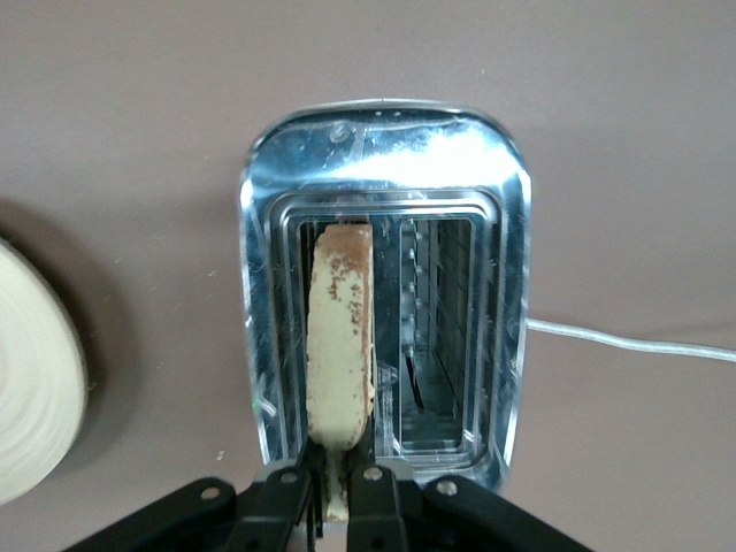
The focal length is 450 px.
far object the toast @ 343,332 vs the surface at 444,262: The surface at 444,262
depth at the surface at 206,120: 378 millimeters
viewer distance to the surface at 167,46: 363 millimeters
